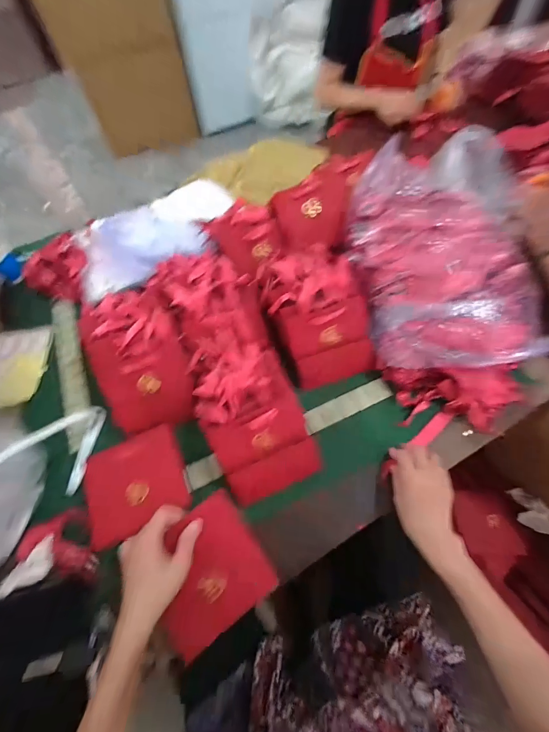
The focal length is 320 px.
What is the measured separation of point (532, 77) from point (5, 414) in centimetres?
154.3

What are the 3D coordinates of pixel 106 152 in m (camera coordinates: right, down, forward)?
(-1.082, -1.377, 2.052)

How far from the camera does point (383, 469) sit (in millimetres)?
500

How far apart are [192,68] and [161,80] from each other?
0.332 meters

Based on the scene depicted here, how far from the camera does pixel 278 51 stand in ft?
5.648

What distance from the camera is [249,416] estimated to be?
47.3cm

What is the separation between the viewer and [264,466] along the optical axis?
0.480 metres

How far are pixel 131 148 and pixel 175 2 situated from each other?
0.838 meters

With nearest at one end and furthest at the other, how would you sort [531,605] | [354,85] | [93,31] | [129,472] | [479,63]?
[129,472] < [531,605] < [354,85] < [479,63] < [93,31]

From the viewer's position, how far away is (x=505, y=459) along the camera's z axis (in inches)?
32.51

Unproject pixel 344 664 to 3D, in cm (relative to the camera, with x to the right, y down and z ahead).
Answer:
(9.7, 41.2, 44.0)

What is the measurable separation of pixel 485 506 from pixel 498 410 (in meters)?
0.410

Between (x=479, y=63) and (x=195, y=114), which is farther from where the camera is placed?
(x=195, y=114)

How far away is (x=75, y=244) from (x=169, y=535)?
0.719 metres

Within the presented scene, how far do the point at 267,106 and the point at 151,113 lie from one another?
0.790m

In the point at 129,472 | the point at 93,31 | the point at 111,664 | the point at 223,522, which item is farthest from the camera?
the point at 93,31

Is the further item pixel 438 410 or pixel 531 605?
pixel 531 605

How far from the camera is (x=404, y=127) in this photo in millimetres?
956

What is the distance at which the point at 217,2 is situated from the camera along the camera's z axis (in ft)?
5.219

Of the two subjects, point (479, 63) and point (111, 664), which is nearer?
point (111, 664)

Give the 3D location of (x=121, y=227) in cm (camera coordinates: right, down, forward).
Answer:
(-35.3, -31.9, 73.5)

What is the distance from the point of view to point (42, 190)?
66.25 inches

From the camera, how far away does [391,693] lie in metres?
0.383
